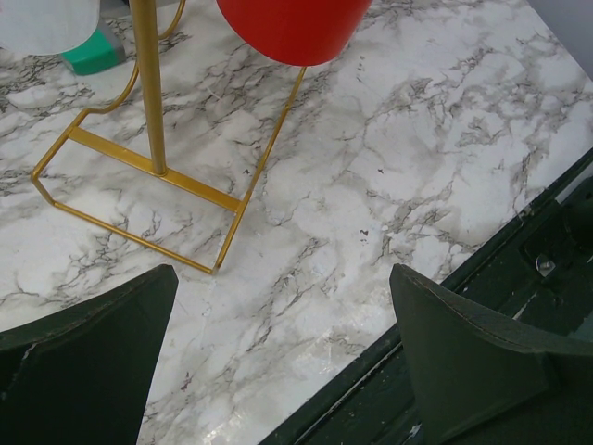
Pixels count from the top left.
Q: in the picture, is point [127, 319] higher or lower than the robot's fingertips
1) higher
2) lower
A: 2)
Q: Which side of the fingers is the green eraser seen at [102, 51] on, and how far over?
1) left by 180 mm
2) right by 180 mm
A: 1)
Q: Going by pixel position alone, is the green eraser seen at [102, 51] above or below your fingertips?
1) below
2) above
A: 2)
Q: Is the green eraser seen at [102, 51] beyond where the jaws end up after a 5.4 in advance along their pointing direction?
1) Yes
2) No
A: 1)
